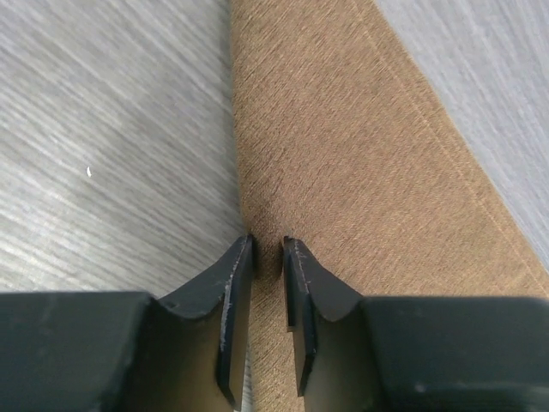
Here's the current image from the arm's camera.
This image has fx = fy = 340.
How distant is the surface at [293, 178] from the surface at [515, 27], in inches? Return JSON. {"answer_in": 6.8}
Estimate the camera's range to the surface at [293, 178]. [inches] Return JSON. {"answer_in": 6.1}
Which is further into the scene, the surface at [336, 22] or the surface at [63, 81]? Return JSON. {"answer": "surface at [336, 22]"}
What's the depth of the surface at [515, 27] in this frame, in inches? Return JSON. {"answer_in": 7.9}
